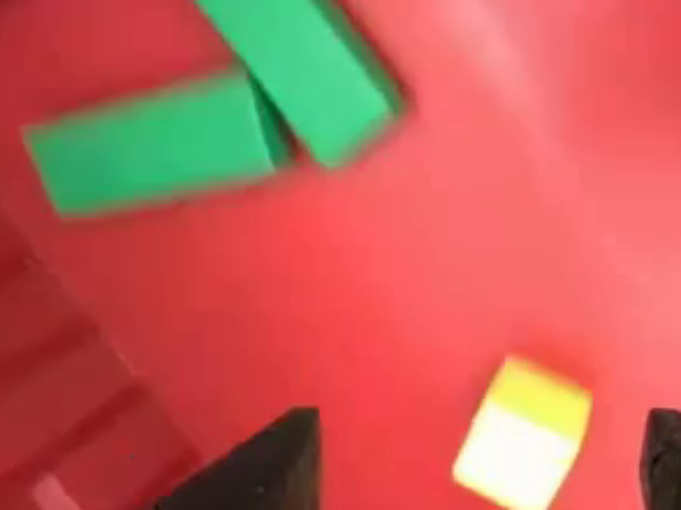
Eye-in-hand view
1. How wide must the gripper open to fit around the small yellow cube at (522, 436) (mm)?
I'd put it at 31 millimeters.
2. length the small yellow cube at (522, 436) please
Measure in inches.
About 1.7 inches, I think.
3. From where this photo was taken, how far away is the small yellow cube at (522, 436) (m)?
0.221 meters, roughly.
